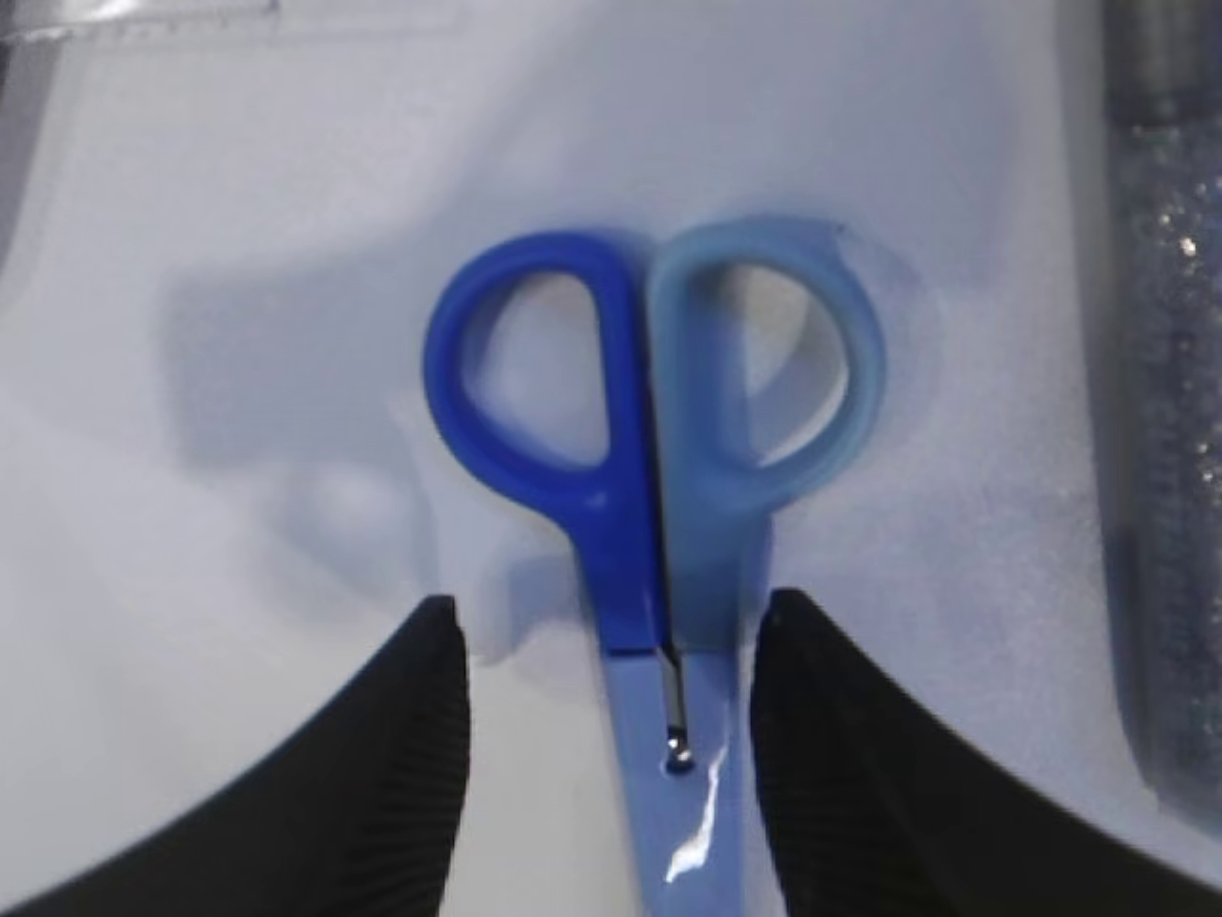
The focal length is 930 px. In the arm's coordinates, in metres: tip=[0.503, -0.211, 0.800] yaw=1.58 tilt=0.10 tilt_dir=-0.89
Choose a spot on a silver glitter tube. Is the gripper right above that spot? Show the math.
Silver glitter tube: pixel (1165, 381)
Spot straight below the gripper: (606, 618)
Gap right in the picture: about 0.060 m
Gap up in the picture: about 0.036 m
Picture right, in the arm's axes = (cos(yaw), sin(yaw)) = (cos(1.58), sin(1.58)) = (-0.009, 1.000)
Picture up, in the arm's axes = (-sin(yaw), cos(yaw)) = (-1.000, -0.009)
Move = gap right * picture right + gap up * picture up = 0.060 * (-0.009, 1.000) + 0.036 * (-1.000, -0.009) = (-0.037, 0.060) m
New position = tip + move = (0.503, -0.211) + (-0.037, 0.060) = (0.466, -0.151) m
Length of the move = sqrt((-0.037)^2 + 0.060^2) = 0.070 m
Lined up (within 0.02 m)? 0.070 >= 0.02, so no
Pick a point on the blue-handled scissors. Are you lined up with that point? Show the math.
Blue-handled scissors: pixel (652, 451)
Spot straight below the gripper: (606, 618)
Gap right in the picture: about 0.005 m
Gap up in the picture: about 0.023 m
Picture right, in the arm's axes = (cos(yaw), sin(yaw)) = (cos(1.58), sin(1.58)) = (-0.009, 1.000)
Picture up, in the arm's axes = (-sin(yaw), cos(yaw)) = (-1.000, -0.009)
Move = gap right * picture right + gap up * picture up = 0.005 * (-0.009, 1.000) + 0.023 * (-1.000, -0.009) = (-0.023, 0.005) m
New position = tip + move = (0.503, -0.211) + (-0.023, 0.005) = (0.480, -0.206) m
Length of the move = sqrt((-0.023)^2 + 0.005^2) = 0.024 m
Lined up (within 0.02 m)? 0.024 >= 0.02, so no
